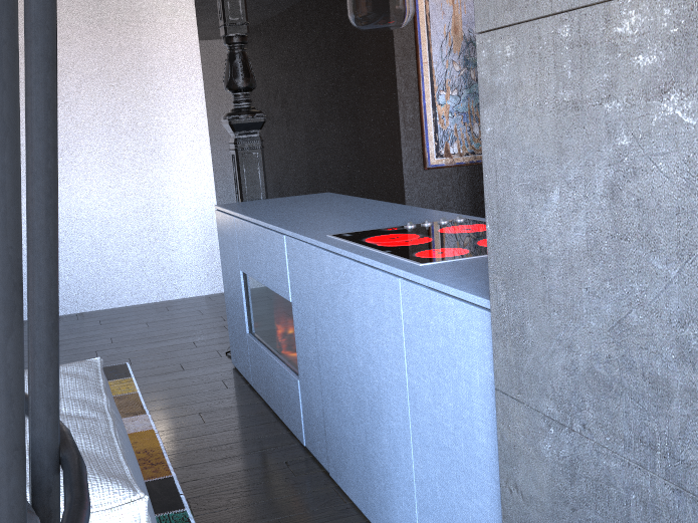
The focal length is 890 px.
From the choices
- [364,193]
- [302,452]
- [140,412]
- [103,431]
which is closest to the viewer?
[103,431]

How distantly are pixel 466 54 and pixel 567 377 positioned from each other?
5915 millimetres

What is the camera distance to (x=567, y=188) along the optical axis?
1.40 m

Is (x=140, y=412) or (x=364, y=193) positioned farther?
(x=364, y=193)

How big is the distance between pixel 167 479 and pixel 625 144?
7.70ft

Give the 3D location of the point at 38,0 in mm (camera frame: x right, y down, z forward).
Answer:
(-117, -98, 337)

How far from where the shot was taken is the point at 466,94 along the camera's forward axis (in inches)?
280

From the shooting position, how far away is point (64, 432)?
1.27ft

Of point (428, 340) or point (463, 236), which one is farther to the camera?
point (463, 236)

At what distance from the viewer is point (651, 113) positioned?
46.8 inches

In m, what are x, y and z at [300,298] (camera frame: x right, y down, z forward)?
(-0.17, 0.13, 3.12)

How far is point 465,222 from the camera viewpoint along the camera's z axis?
294cm

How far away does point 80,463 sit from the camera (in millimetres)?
352

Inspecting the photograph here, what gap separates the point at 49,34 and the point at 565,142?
1.15m

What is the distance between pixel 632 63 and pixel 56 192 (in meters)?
1.03

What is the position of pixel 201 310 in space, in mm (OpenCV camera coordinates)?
(-1015, 339, 6110)

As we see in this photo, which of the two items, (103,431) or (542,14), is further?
(103,431)

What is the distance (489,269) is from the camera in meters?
1.69

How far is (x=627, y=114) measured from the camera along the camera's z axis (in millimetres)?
1238

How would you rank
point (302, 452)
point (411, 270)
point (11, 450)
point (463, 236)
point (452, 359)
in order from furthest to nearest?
point (302, 452), point (463, 236), point (411, 270), point (452, 359), point (11, 450)

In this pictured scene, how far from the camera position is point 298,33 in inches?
366

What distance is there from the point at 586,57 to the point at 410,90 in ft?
19.0

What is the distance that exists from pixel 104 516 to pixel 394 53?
5.95m
